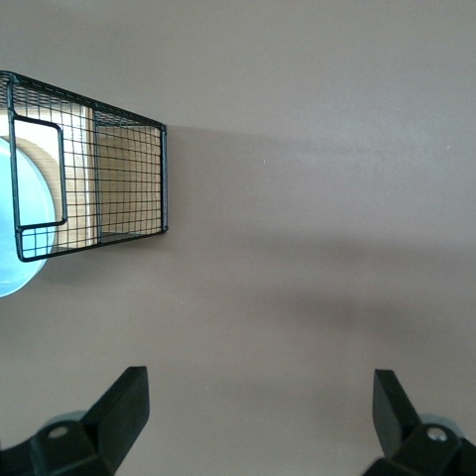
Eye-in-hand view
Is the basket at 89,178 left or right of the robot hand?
Left.
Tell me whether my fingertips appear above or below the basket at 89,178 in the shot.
Below.
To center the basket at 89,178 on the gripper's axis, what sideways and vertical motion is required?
Left by 7.8 in, then up by 3.8 in.
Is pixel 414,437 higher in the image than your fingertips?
No.
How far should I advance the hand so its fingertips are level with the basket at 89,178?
About 10.0 in.
